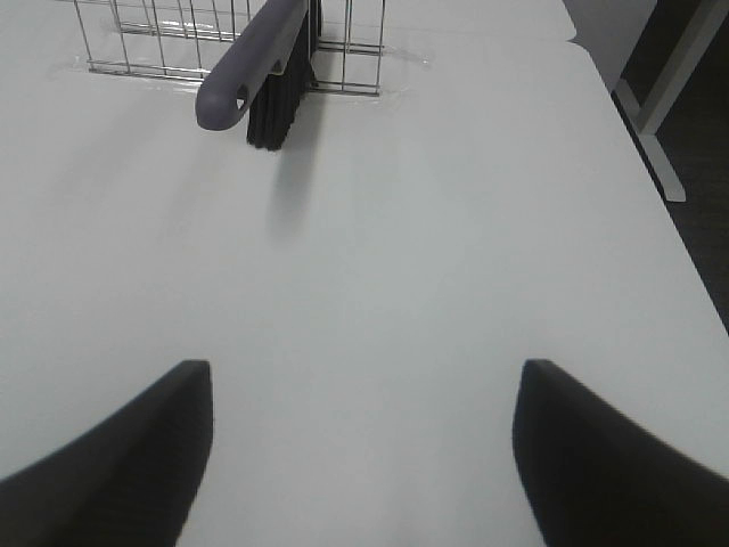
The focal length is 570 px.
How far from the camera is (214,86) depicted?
0.369m

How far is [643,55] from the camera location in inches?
83.91

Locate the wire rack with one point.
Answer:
[171,35]

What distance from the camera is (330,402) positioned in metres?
0.374

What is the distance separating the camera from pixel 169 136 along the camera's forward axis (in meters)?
0.541

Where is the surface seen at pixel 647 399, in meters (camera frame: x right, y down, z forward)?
(0.194, 0.100, 0.394)

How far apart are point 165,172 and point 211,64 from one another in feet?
0.575

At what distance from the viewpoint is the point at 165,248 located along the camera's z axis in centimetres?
45.1

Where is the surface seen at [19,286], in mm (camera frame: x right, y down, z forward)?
(-250, 24, 417)

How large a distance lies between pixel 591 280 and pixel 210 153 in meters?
0.353

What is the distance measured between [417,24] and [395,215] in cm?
33.5

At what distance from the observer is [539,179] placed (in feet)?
1.773

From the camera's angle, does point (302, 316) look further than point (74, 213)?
No

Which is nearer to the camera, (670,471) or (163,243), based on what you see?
(670,471)

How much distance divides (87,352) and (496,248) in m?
0.318

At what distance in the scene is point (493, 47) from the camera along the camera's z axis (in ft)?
2.265

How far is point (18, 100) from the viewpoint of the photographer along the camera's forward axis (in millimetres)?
554

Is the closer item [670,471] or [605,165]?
[670,471]
